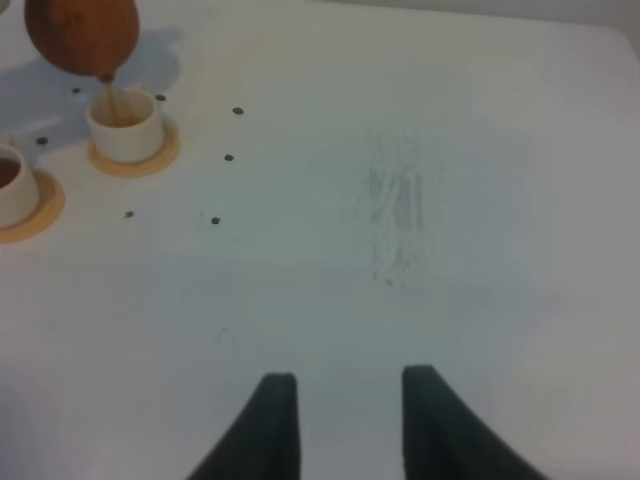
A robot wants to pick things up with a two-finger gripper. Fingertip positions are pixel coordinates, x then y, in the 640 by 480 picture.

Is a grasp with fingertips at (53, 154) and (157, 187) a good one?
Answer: No

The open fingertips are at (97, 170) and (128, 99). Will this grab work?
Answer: Yes

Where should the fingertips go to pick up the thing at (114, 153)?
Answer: [[78, 144], [177, 126]]

